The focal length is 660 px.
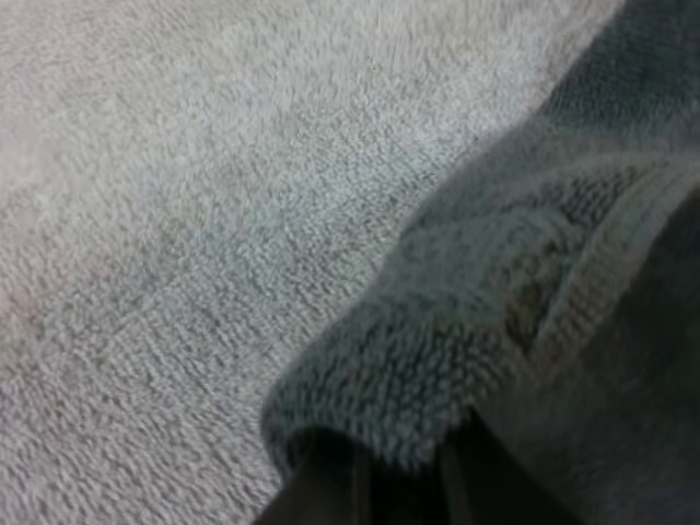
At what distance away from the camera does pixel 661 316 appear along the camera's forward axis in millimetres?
152

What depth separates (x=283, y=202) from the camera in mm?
187

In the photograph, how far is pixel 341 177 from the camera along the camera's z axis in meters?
0.190

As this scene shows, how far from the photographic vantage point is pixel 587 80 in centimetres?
18.1

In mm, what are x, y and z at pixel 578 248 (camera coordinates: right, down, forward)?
(37, -4, 115)

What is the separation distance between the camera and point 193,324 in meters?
0.175

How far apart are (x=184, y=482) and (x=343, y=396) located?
0.286ft

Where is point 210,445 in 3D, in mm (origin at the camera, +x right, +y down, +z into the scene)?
(-38, 43, 166)

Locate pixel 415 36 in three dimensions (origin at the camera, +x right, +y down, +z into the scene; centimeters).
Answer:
(1.6, -7.2, 20.4)

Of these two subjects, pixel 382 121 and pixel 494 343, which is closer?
pixel 494 343

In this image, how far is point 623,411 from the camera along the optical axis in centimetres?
14.9

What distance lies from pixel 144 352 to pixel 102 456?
0.027m

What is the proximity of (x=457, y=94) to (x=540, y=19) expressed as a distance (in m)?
0.036

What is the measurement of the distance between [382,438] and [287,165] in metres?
0.117

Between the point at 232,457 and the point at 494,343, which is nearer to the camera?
the point at 494,343

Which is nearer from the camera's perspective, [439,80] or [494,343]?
[494,343]

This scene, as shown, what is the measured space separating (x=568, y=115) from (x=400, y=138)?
4.7 centimetres

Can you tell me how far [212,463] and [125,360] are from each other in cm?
3.5

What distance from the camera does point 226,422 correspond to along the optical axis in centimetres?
16.8

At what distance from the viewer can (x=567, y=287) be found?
0.373ft

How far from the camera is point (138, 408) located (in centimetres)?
16.8
